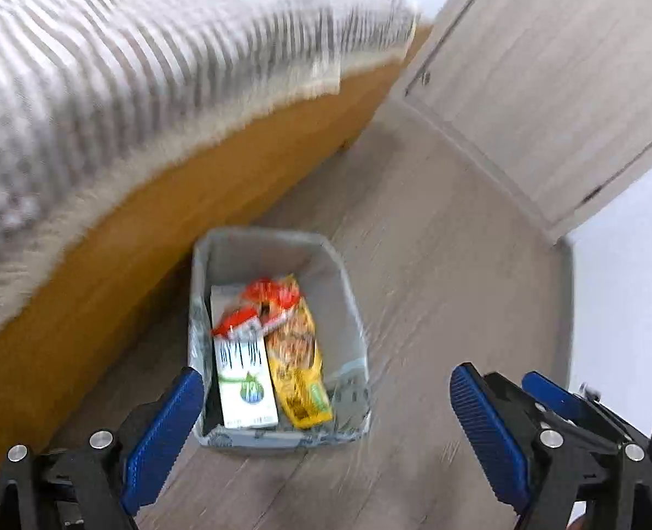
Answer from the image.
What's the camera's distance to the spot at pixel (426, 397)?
About 25 in.
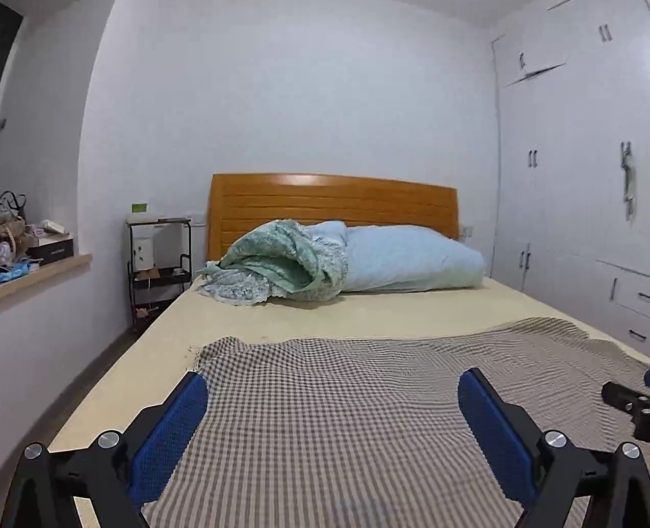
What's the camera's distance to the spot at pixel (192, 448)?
About 16 in.
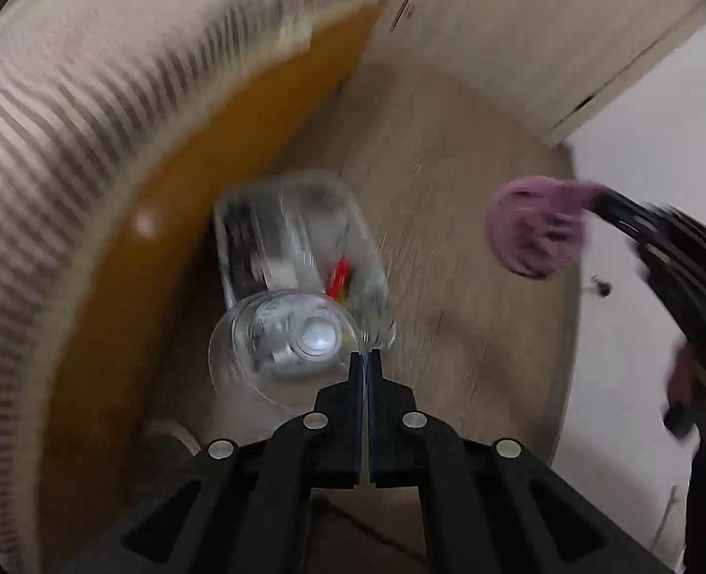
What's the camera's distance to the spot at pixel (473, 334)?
About 27 in.
